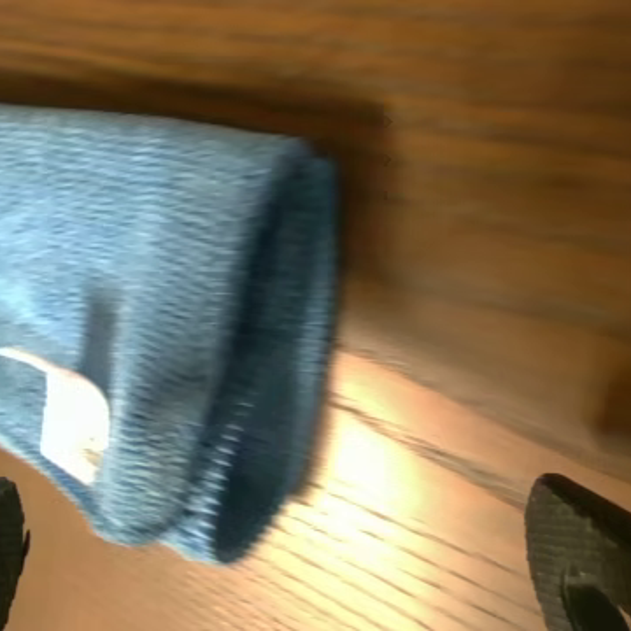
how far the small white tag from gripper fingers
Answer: 64 millimetres
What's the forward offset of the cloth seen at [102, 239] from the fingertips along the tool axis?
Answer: 50 millimetres
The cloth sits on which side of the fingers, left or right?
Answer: Left
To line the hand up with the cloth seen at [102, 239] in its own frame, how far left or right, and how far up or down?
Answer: 37 millimetres to the left and 33 millimetres up
